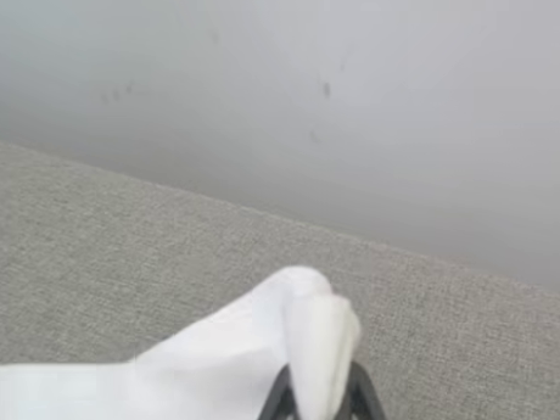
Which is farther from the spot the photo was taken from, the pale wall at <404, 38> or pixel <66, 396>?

The pale wall at <404, 38>

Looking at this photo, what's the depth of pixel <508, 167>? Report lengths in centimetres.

Approx. 44.3 centimetres

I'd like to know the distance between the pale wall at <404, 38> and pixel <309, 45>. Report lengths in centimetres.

Approx. 7.0 centimetres

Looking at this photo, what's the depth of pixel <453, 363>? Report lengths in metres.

Approx. 0.222 metres

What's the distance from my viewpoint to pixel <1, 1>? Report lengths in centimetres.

Approx. 53.9 centimetres

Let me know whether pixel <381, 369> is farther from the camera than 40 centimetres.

No

